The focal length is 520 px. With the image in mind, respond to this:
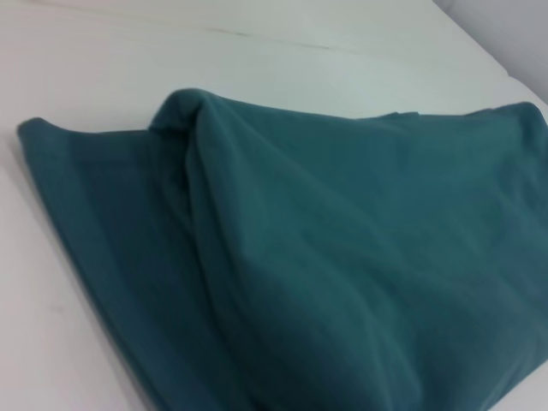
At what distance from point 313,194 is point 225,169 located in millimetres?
77

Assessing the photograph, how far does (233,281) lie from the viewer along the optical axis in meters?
0.239

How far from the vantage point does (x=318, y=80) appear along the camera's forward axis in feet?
1.588

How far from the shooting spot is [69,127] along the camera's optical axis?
0.933ft

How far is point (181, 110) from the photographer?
28.3cm

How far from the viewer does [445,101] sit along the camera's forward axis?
2.017 feet

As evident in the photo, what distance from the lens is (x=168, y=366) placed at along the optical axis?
0.696ft

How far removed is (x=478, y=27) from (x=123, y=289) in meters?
0.908

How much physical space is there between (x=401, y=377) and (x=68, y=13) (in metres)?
0.313

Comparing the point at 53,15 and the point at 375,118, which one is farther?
the point at 375,118

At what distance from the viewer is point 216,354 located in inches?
8.93

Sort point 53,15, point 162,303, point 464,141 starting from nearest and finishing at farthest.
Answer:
point 162,303, point 53,15, point 464,141

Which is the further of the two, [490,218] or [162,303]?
[490,218]

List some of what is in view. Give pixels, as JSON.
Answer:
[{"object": "shirt", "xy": [342, 275]}]

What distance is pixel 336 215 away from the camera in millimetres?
322

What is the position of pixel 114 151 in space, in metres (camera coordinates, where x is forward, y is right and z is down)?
(0.280, -0.082, -0.031)

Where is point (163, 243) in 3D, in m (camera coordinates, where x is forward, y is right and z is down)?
(0.255, -0.051, 0.017)

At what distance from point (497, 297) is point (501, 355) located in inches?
2.26
